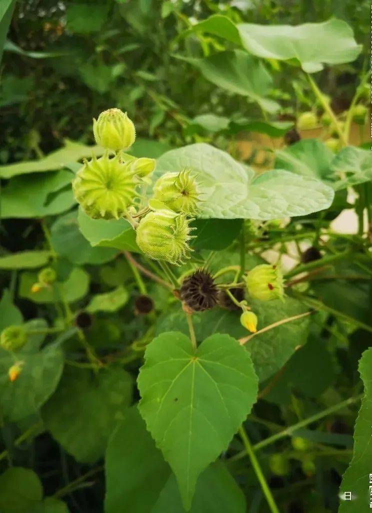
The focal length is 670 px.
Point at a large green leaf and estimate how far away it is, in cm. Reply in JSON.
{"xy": [245, 188], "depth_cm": 25.0}
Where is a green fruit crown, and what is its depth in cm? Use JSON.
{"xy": [106, 187], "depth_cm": 20.8}
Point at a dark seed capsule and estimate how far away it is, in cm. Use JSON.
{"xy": [199, 291], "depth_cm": 24.9}
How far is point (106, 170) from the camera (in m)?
0.207
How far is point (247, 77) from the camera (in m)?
0.360
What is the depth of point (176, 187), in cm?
22.1
